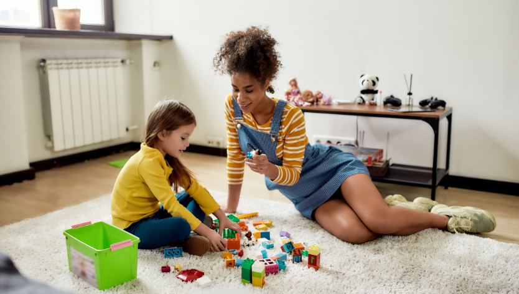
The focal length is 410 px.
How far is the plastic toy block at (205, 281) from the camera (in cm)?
126.5
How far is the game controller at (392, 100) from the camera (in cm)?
229.7
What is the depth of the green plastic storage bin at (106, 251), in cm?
124.6
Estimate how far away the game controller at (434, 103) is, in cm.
221.9
